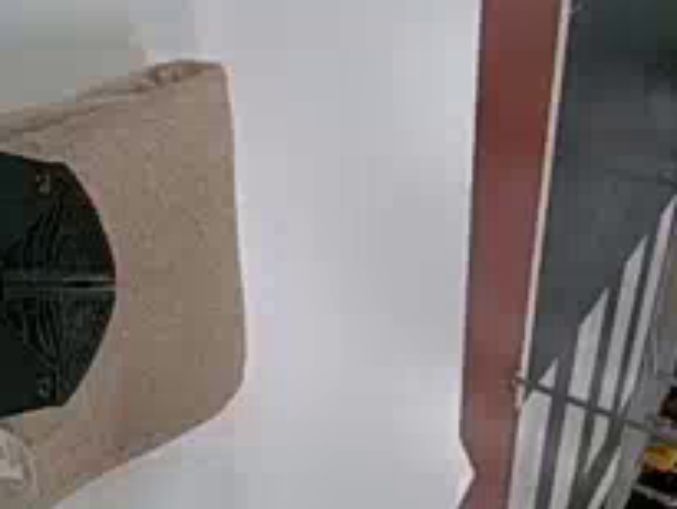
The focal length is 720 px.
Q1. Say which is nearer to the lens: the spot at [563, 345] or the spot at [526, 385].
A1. the spot at [526, 385]

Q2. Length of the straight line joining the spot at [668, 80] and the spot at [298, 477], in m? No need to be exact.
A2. about 4.9m

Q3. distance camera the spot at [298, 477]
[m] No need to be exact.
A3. about 0.5m

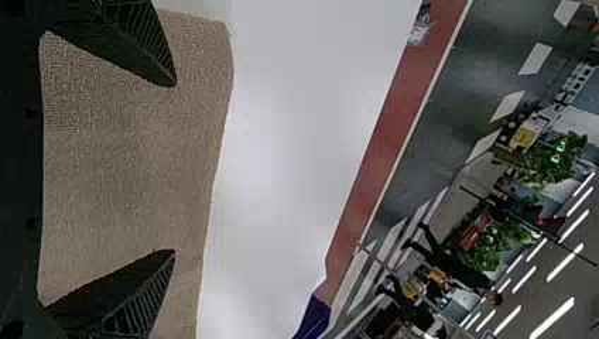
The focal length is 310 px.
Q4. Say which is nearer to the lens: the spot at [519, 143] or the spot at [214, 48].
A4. the spot at [214, 48]

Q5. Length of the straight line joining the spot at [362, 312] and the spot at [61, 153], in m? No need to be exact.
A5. about 6.9m

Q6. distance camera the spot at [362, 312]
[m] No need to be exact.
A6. about 6.3m

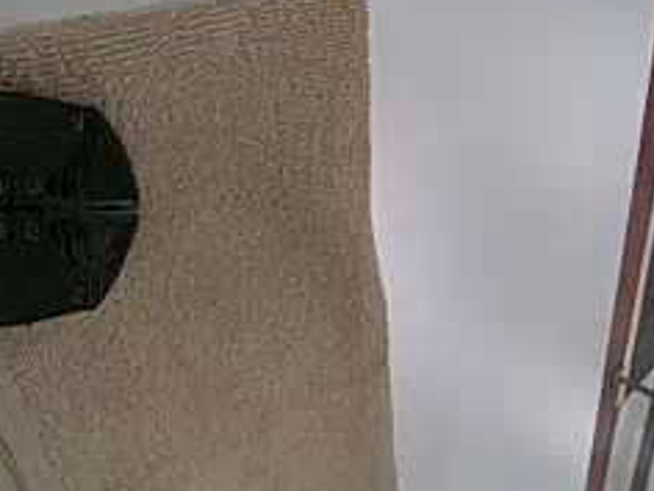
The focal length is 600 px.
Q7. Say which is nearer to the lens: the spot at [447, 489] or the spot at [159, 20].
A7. the spot at [159, 20]

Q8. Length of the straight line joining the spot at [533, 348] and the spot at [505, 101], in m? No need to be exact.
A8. about 0.2m

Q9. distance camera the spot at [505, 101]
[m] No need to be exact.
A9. about 0.4m

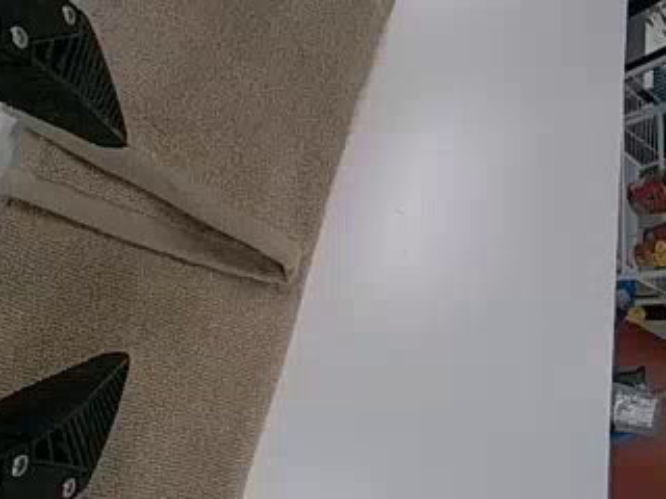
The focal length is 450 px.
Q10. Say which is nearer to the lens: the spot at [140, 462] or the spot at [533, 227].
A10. the spot at [140, 462]

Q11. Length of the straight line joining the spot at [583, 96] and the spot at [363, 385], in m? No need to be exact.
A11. about 0.4m

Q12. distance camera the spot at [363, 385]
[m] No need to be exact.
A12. about 0.3m

